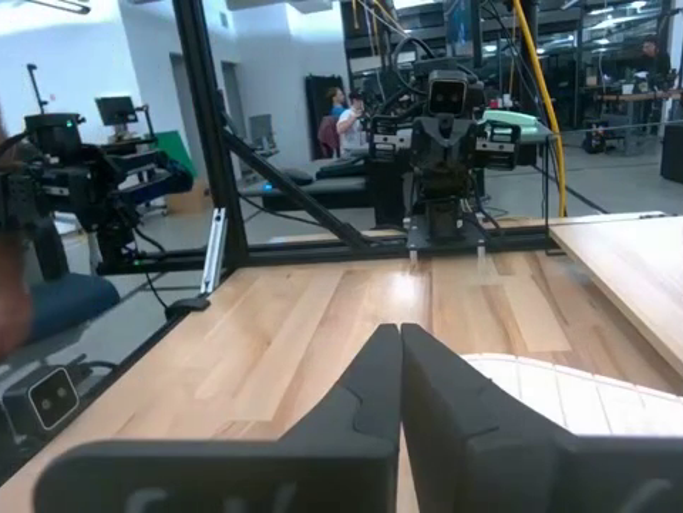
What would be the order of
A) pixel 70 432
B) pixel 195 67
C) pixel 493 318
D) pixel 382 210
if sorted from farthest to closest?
pixel 382 210 → pixel 195 67 → pixel 493 318 → pixel 70 432

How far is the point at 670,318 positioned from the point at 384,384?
0.43 m

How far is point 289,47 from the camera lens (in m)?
5.44

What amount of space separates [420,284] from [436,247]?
10.8cm

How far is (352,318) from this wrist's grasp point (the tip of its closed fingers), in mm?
469

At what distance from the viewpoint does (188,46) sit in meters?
0.73

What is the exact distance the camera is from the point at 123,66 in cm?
526.3

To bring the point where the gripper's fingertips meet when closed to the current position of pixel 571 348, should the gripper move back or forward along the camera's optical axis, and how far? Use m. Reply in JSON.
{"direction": "forward", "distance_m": 0.332}

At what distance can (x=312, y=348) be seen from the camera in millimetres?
511

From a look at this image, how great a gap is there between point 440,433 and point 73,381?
508 millimetres

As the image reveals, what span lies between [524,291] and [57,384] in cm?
52.8

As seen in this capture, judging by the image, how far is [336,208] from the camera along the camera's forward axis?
1.16m

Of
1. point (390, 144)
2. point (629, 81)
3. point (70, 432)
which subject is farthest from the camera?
point (629, 81)

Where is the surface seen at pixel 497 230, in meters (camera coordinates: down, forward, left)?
(-0.044, 0.765, -0.262)

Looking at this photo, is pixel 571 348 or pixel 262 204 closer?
pixel 571 348

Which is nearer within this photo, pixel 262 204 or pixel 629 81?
pixel 262 204

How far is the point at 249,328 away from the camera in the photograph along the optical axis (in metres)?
0.58

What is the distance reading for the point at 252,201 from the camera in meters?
0.85

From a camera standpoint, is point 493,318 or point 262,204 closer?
point 493,318

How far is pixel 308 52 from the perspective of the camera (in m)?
5.42

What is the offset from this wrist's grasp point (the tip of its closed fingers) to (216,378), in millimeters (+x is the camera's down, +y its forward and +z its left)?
(106, 369, 142)

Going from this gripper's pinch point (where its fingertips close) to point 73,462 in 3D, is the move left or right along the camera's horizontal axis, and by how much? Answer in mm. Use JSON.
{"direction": "left", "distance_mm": 36}

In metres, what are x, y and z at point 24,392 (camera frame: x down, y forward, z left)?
(0.123, 0.424, 0.285)

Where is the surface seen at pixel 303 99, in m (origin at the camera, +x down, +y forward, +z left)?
(-1.879, 5.548, 0.442)

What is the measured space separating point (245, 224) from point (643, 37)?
17.861 feet

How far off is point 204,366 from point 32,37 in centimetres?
553.2

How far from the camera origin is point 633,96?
15.624 feet
